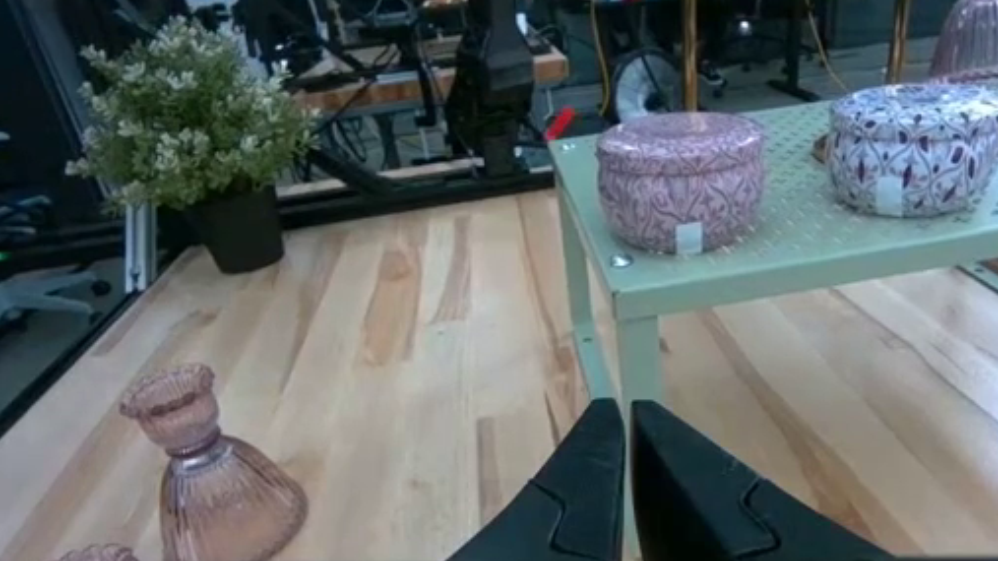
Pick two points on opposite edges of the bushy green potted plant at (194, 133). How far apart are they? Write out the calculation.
Actual span ≈ 14.9 cm
Opposite edges: (153, 205), (241, 54)
Span in pixels = √((241 − 153)² + (205 − 54)²) = 175 px
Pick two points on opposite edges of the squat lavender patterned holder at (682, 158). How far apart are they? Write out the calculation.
Actual span ≈ 5.9 cm
Opposite edges: (599, 183), (762, 183)
Span in pixels = 762 − 599 = 163 px
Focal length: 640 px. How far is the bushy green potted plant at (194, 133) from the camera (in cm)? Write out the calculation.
Distance = focal length × actual span / span in pixels = 640 × 14.9 / 175 = 54.5 cm
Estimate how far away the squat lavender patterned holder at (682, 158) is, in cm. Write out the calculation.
Distance = focal length × actual span / span in pixels = 640 × 5.9 / 163 = 23.2 cm
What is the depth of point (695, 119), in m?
0.248
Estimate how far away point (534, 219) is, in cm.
65.6
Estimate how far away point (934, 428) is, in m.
0.336
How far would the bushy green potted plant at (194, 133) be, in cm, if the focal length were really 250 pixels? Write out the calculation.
Distance = focal length × actual span / span in pixels = 250 × 14.9 / 175 = 21.3 cm
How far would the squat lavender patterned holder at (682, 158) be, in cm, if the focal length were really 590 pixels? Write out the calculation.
Distance = focal length × actual span / span in pixels = 590 × 5.9 / 163 = 21.4 cm
